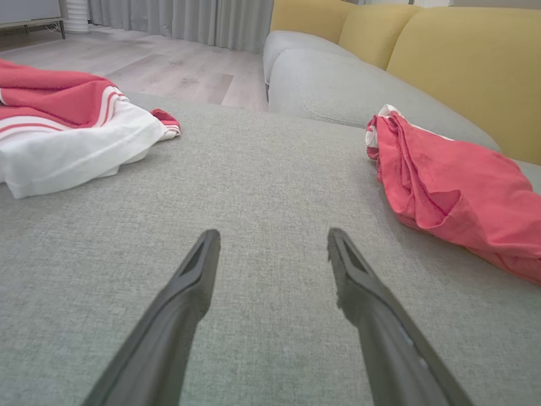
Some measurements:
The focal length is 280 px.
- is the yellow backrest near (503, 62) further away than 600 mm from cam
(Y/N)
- Y
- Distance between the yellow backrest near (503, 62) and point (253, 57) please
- Straight line: 2765 mm.
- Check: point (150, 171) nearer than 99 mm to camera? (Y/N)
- N
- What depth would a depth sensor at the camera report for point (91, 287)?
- Roughly 146 mm from the viewpoint.
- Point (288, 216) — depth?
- Approximately 212 mm.
